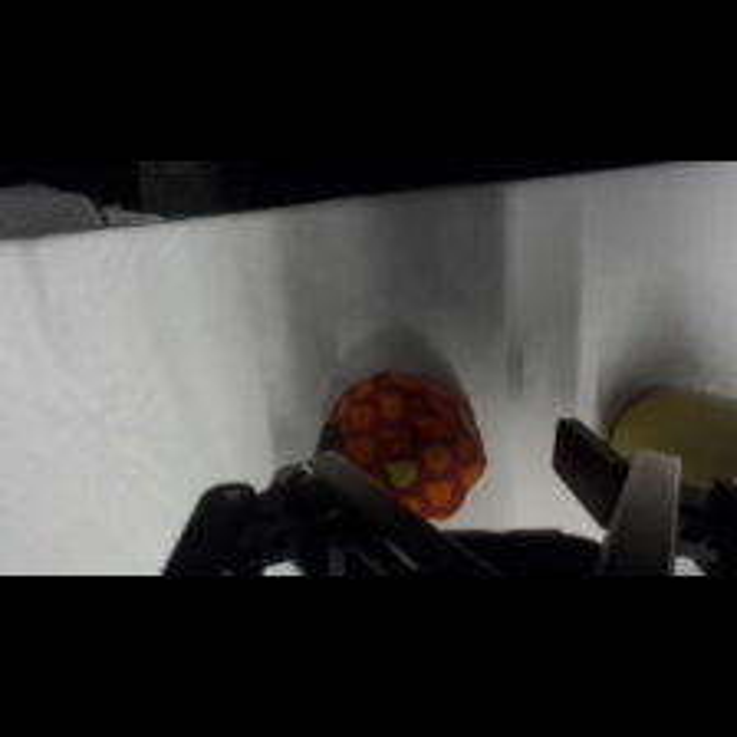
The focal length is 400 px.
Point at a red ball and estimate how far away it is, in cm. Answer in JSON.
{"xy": [403, 445], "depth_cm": 15.4}
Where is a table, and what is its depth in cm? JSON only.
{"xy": [149, 380], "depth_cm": 19.3}
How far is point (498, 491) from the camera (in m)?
0.21
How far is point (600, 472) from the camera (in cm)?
12.0
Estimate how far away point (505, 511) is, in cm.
21.7
